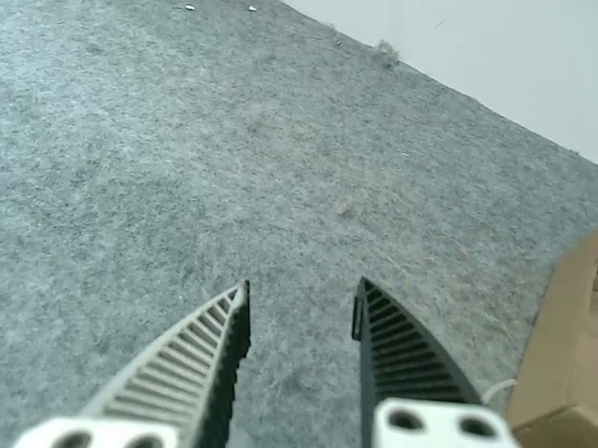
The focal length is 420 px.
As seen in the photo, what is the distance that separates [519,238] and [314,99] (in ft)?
0.574

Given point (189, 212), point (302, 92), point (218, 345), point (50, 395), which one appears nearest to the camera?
point (218, 345)

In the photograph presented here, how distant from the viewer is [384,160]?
29.9 cm

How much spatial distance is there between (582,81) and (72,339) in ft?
1.412

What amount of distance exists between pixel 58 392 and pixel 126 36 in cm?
26.2

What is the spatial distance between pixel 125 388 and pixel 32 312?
0.130 m

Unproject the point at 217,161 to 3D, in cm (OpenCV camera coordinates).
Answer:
(-4.9, -4.2, 26.3)

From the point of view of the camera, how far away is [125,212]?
22.7 centimetres

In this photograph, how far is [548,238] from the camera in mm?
282

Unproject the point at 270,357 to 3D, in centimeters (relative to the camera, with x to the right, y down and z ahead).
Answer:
(-1.2, 6.0, 19.7)

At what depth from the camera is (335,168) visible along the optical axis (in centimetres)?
28.1

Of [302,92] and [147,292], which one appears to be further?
[302,92]

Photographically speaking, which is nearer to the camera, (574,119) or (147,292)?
(147,292)

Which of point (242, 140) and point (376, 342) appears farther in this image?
point (242, 140)

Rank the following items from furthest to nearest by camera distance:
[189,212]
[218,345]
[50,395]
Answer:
[189,212] > [50,395] > [218,345]

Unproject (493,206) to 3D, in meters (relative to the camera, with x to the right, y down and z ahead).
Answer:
(0.135, -0.015, 0.288)

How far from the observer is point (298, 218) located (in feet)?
0.814

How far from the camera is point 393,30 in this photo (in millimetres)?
396

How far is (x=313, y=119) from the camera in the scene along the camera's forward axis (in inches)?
12.13

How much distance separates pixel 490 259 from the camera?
0.260 m

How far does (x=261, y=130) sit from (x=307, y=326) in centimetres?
14.3

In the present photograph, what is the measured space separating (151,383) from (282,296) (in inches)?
5.13

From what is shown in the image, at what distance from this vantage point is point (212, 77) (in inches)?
12.30
